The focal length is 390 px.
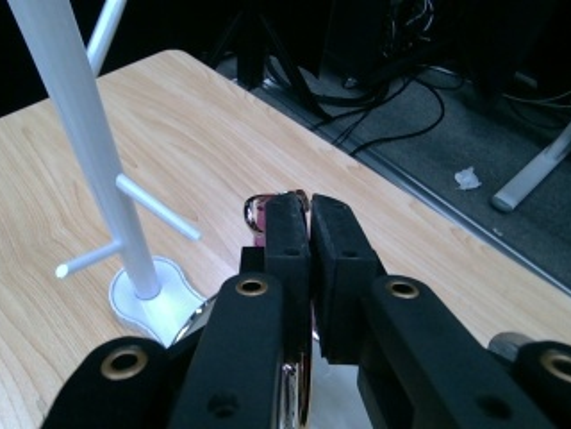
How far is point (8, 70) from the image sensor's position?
2.814ft

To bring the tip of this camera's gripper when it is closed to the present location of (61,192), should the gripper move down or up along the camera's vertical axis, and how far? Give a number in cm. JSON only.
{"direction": "up", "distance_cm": 2.8}

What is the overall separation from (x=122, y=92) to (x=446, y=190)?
1.15 meters

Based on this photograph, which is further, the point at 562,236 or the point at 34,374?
the point at 562,236

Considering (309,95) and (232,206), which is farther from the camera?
(309,95)

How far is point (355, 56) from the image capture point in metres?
1.59

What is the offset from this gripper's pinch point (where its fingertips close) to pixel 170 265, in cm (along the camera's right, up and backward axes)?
(-9.9, -3.5, -20.1)

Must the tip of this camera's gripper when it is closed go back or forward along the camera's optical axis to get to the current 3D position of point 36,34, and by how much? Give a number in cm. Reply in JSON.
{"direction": "forward", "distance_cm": 2.6}

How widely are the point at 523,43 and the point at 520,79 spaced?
0.66 metres

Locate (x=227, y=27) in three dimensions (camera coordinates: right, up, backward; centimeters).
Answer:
(-21.1, 67.9, -139.9)

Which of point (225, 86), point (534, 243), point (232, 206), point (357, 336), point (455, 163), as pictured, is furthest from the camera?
point (455, 163)

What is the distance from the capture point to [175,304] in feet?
0.96

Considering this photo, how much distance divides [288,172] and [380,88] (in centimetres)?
139.5

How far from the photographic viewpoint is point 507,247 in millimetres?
1208

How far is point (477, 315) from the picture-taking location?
31.7cm

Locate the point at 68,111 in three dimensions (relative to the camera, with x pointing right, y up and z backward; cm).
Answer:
(-9.4, 4.5, -16.4)

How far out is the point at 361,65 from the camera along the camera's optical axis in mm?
1593

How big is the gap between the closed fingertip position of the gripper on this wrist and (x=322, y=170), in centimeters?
30.6

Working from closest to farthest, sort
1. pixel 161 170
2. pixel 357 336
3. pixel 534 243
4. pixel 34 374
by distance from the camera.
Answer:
pixel 357 336 < pixel 34 374 < pixel 161 170 < pixel 534 243

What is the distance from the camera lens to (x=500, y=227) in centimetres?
125.1

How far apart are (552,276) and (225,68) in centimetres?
141.2

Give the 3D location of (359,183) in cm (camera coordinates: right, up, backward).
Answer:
(7.6, 3.2, -40.4)

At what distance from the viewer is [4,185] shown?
1.227ft

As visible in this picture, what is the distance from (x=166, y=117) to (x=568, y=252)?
4.184 feet

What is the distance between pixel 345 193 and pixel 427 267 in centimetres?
10.5

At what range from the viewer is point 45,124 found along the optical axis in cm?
43.4
